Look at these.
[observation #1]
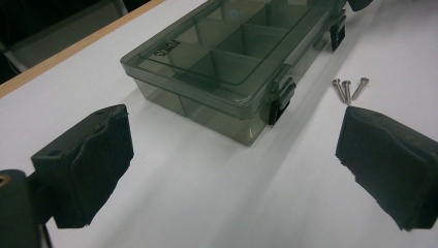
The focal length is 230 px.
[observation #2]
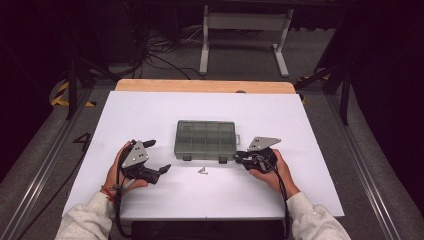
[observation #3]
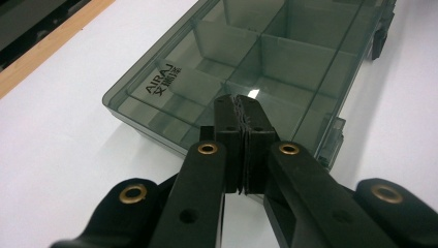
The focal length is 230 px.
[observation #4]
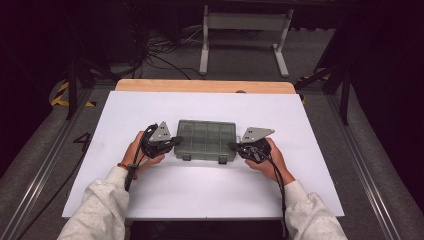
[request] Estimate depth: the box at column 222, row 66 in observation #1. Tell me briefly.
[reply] 190 mm, roughly.
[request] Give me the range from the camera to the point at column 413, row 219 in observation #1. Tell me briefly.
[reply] Depth: 64 mm.
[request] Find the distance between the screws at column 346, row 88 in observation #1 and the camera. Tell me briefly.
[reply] Estimated at 189 mm.
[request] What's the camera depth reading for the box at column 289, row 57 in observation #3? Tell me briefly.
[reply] About 159 mm from the camera.
